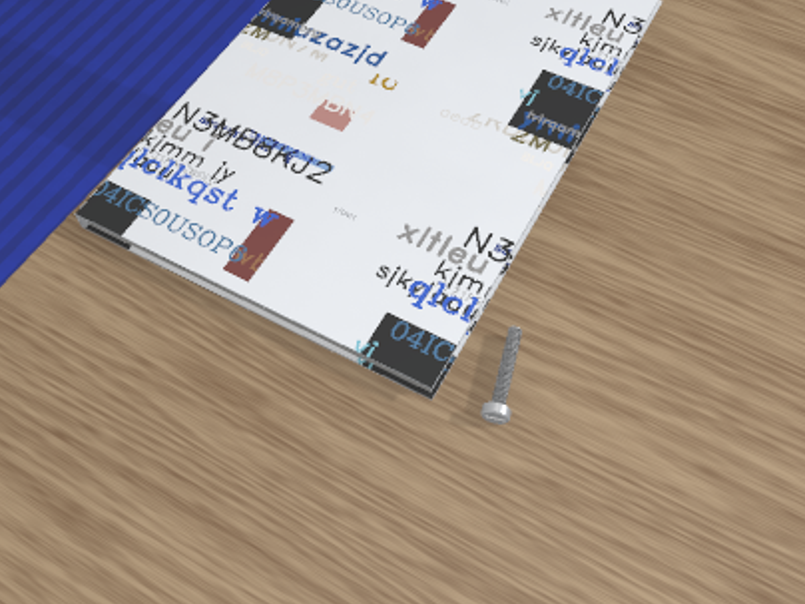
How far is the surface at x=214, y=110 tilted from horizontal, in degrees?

0°.

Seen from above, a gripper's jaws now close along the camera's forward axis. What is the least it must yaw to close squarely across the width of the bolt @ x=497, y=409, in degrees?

75°.

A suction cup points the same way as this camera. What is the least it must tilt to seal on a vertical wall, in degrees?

60°.

